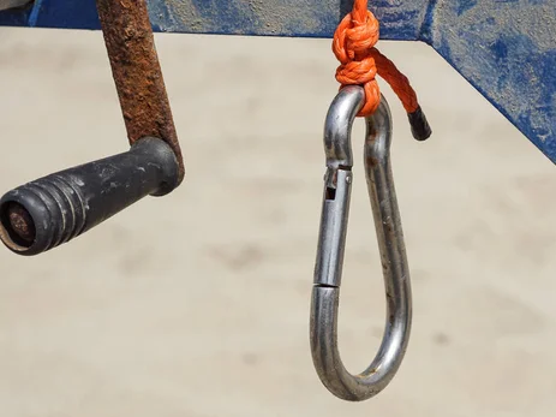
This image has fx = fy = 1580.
Report the longest visible dimension of the metal carabiner. Report lengths in inches. A rough figure will do. Digits only. 5
